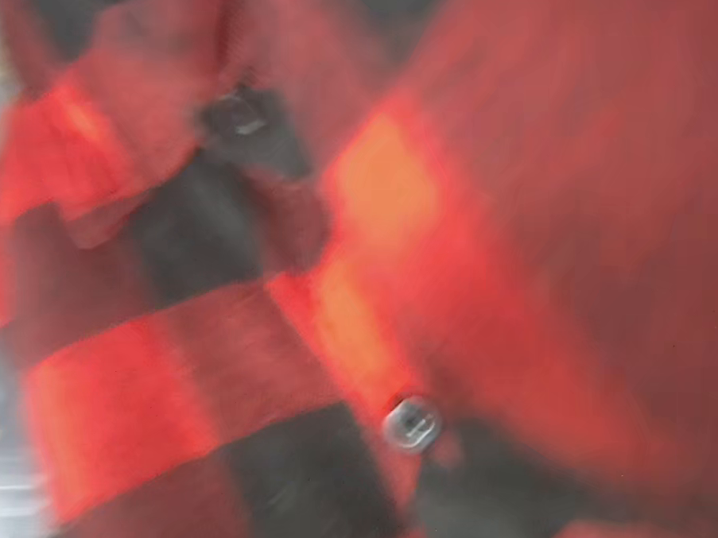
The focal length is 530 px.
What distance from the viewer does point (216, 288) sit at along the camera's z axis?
0.152 metres

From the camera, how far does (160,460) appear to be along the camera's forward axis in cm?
14.3

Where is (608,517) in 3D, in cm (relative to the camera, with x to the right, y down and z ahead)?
(5.3, 5.0, 11.2)

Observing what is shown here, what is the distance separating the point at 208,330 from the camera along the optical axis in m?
0.149

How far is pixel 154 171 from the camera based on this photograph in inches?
6.24

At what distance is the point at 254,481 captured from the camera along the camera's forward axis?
0.460 feet

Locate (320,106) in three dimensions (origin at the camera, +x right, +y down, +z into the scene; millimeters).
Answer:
(-9, -34, 124)

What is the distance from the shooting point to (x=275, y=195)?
0.143 metres

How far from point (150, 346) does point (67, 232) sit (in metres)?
0.048

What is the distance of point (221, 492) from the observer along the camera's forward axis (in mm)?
139

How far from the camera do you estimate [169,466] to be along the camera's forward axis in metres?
0.142

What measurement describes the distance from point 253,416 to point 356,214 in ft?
0.197

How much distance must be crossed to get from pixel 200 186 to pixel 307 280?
0.042 meters

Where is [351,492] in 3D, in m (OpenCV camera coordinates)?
(-0.002, 0.055, 0.138)

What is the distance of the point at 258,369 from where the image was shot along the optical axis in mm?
146
